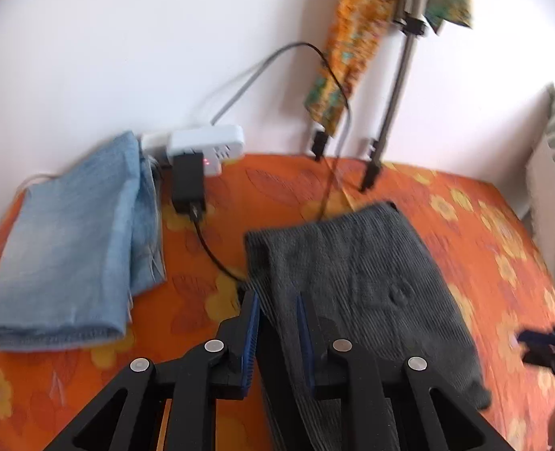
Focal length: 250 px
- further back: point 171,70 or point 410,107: point 410,107
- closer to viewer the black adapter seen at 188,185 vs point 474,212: black adapter seen at 188,185
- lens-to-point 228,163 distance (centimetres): 35
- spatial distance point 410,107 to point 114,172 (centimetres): 45
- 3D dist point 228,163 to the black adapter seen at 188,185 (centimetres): 11
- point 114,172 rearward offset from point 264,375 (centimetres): 8
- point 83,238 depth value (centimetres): 19
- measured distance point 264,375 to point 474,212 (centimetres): 49
